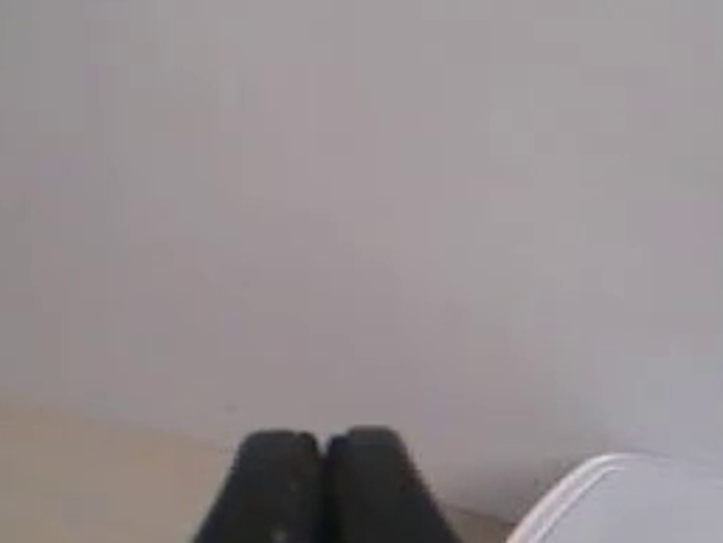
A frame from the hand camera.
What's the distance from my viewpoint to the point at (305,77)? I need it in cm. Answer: 70.1
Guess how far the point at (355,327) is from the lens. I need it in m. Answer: 0.755
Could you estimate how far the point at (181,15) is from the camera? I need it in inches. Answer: 28.2
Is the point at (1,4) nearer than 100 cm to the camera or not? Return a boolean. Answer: true
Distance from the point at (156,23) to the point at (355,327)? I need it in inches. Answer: 7.7
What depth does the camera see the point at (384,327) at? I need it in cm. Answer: 74.8
